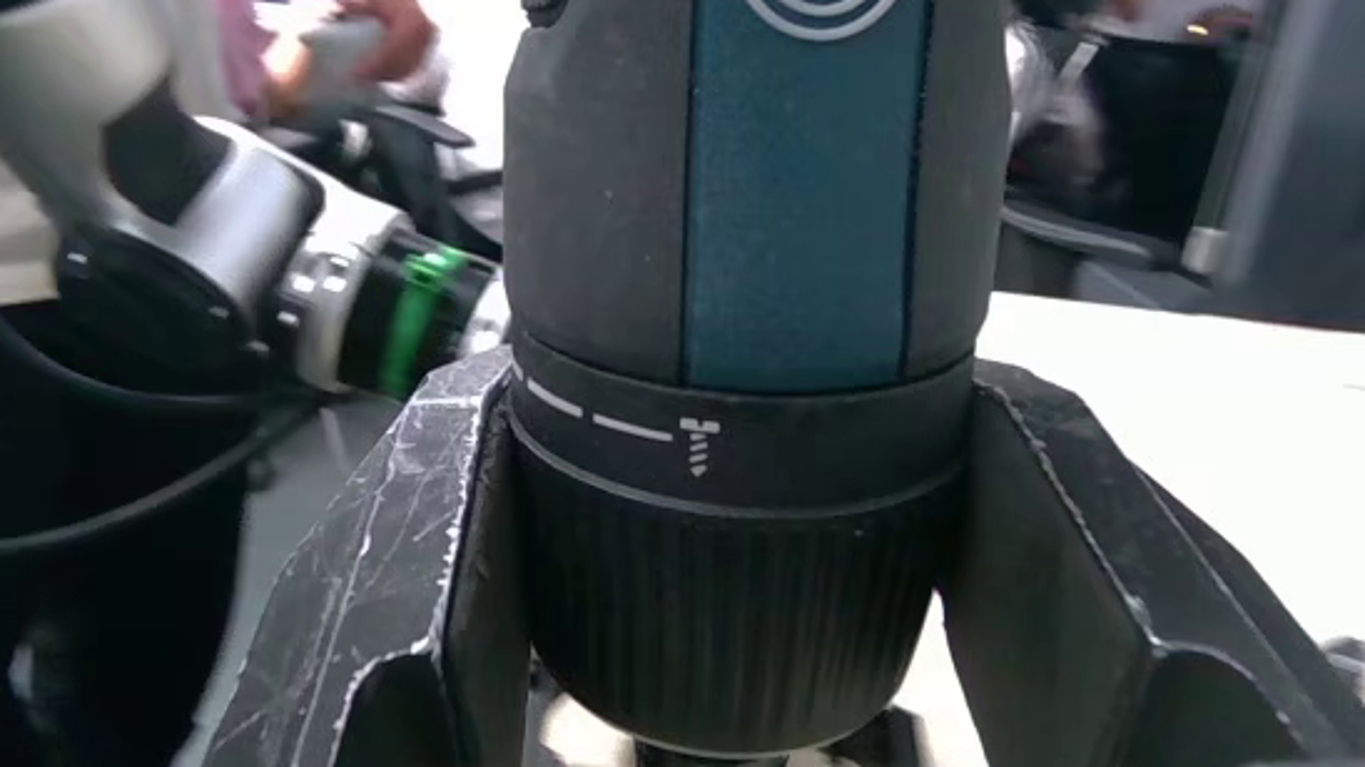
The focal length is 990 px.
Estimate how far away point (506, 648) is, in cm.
7.3
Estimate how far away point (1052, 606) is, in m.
0.067
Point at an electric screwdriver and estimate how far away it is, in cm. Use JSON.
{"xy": [758, 90], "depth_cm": 6.5}
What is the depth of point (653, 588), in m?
0.074
